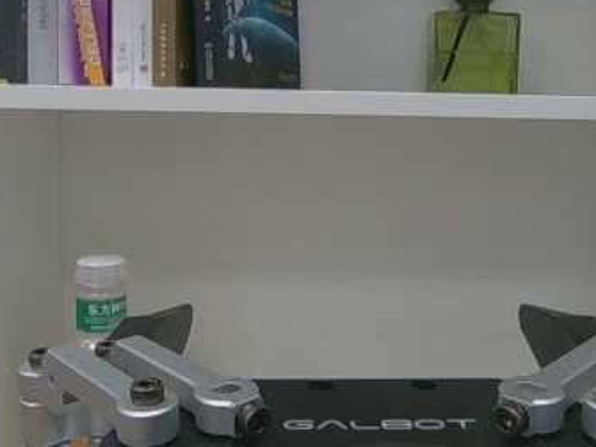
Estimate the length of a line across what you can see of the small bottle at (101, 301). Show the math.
Physical size ≈ 4.1 cm
Endpoints: (75, 301), (125, 301)
Size in pixels = 125 − 75 = 50 px
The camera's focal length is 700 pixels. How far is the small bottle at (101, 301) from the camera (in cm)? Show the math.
Distance from the camera = focal length × physical size / size in pixels = 700 × 4.1 / 50 = 57.4 cm
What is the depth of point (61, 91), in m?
0.53
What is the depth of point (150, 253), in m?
0.77
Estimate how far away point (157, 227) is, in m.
0.77
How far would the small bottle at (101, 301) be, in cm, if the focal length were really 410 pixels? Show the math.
Distance from the camera = focal length × physical size / size in pixels = 410 × 4.1 / 50 = 33.6 cm
